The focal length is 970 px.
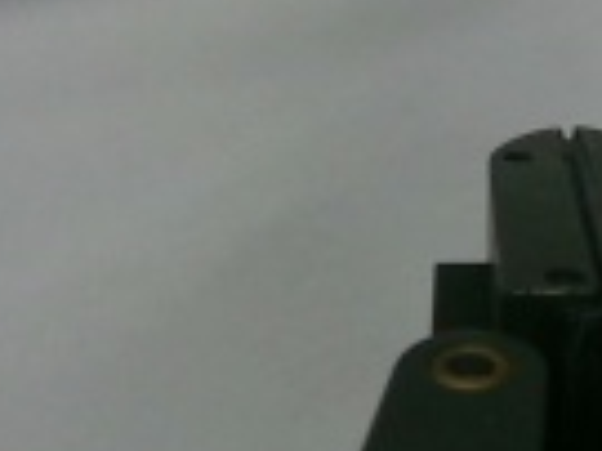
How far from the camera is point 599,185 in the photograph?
0.319ft

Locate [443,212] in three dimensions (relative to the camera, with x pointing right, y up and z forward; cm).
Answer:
(2.5, 0.2, 16.4)

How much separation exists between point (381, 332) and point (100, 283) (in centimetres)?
5.1

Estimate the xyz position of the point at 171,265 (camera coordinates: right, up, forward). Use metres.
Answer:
(-0.021, -0.007, 0.176)

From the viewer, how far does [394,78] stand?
0.176 meters

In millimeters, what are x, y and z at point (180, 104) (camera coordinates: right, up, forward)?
(-21, 23, 187)

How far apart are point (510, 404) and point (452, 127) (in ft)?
0.349

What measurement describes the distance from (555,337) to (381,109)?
3.95 inches

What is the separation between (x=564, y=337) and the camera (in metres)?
0.079

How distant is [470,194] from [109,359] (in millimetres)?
66

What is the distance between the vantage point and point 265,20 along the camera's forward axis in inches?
7.40

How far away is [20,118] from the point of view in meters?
0.196

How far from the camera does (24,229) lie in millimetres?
187

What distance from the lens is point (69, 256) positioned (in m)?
0.182

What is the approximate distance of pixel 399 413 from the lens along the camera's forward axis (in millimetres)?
68

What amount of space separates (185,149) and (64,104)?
2.8 cm

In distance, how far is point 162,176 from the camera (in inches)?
7.19

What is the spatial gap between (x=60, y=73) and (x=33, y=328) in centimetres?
5.0

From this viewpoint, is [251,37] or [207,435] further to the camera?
[251,37]
